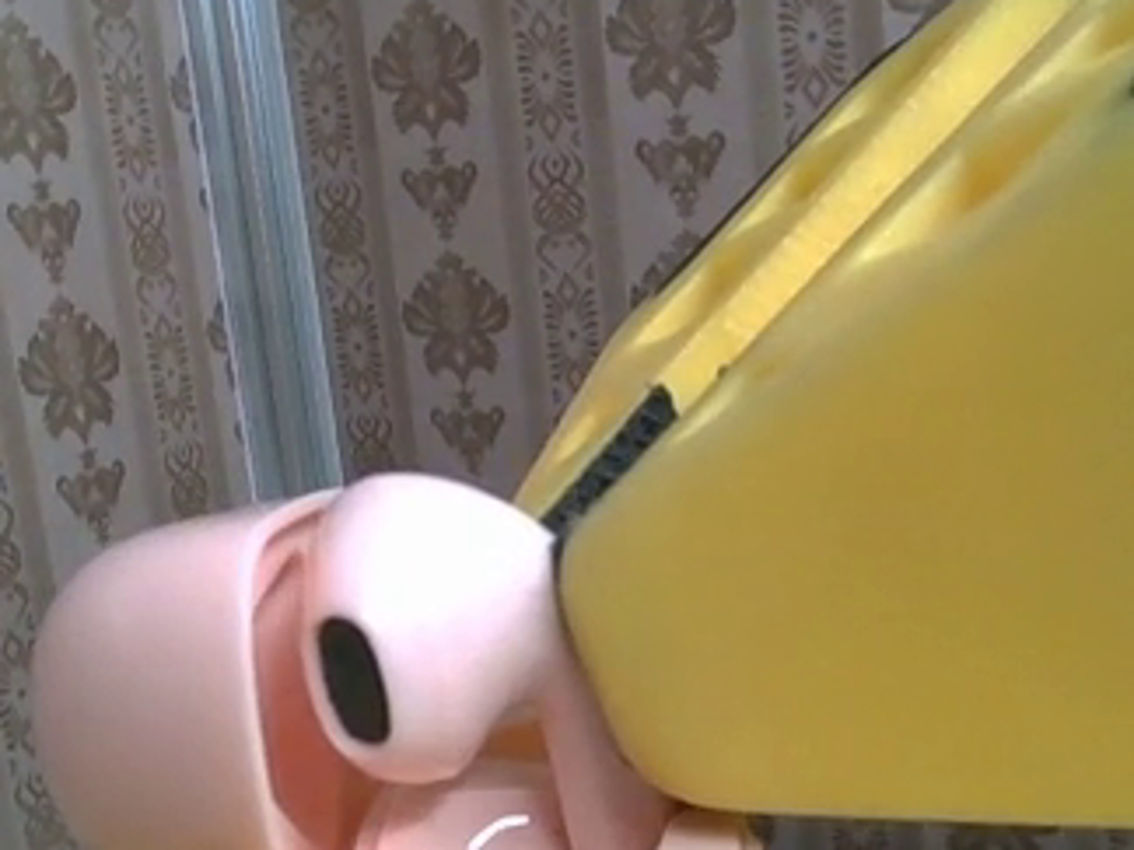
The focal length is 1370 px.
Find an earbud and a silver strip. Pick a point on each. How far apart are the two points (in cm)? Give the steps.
Earbud: at (435, 631), depth ≈ 6.3 cm
Silver strip: at (232, 148), depth ≈ 77.5 cm
Difference in the image plane ≈ 26.5 cm
Depth difference = 77.5 − 6.3 = 71.2 cm
Total distance = √(difference in the image plane² + depth difference²) = √(26.5² + 71.2²) = 76.0 cm
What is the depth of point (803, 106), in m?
0.66
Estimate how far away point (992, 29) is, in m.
0.10
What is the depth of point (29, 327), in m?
0.67
